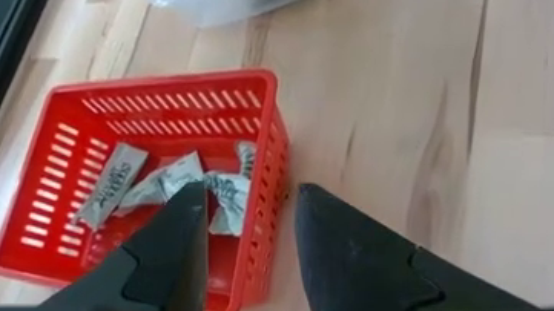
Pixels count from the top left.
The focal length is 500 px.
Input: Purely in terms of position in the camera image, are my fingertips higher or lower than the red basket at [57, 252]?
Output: Higher.
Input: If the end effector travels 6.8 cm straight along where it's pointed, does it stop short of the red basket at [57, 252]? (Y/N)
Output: Y.
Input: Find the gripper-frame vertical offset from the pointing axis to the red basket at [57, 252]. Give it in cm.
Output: 12 cm down.
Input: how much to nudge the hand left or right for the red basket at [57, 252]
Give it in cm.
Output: 10 cm to the left.
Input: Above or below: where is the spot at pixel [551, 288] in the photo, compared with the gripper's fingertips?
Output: Below.
